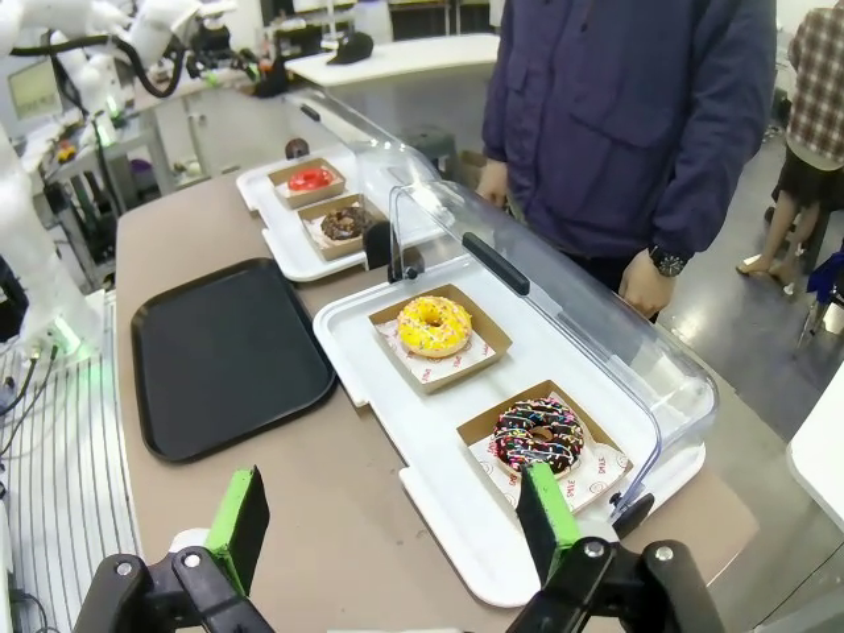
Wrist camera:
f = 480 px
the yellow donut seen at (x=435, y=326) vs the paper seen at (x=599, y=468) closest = paper
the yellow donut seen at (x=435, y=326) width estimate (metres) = 0.09
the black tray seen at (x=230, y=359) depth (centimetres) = 61
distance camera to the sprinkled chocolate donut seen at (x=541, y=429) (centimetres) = 47
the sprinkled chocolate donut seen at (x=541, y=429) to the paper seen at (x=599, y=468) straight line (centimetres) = 7
